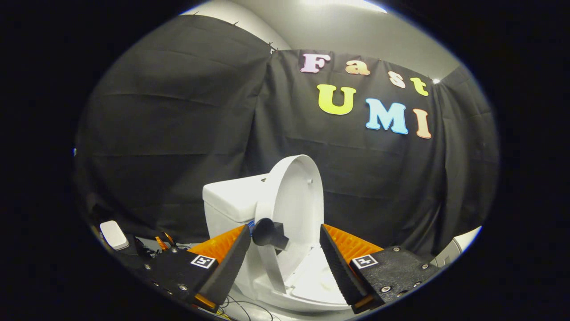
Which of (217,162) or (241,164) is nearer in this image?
(217,162)

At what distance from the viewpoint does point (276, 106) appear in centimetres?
113.8

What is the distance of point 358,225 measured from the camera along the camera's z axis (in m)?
1.031

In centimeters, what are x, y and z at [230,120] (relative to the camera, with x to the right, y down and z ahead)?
(-44.9, -39.7, 98.4)

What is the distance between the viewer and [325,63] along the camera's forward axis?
3.559 ft

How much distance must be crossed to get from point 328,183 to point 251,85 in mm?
1150

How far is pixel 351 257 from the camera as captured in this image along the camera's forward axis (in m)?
0.081

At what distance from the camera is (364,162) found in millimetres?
1020

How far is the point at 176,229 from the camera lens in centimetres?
68.6

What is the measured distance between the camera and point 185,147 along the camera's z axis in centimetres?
73.9

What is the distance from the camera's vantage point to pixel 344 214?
1063mm

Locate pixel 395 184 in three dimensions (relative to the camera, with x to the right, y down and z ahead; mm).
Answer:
(848, 168, 945)

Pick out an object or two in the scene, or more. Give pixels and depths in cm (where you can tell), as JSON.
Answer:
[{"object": "tank", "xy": [231, 196], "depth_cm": 24.0}, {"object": "seat", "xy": [311, 280]}, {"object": "toilet lid", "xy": [296, 196], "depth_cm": 41.9}, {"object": "dark knob handle", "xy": [268, 233]}]

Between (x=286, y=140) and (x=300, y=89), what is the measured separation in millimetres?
547

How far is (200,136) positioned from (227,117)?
10.81 inches

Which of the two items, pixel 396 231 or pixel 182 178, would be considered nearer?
pixel 182 178

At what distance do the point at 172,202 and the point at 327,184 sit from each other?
1130 millimetres

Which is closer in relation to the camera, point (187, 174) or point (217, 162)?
point (187, 174)
